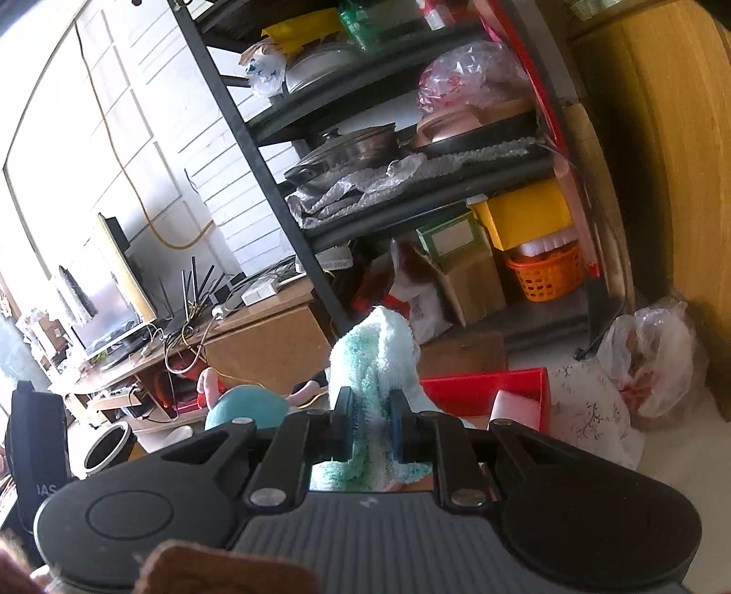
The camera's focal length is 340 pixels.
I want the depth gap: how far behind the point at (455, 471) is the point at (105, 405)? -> 114.0 cm
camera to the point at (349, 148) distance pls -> 60.9 cm
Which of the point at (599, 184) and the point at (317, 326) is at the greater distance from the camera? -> The point at (317, 326)
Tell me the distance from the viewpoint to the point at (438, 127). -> 50.7 cm
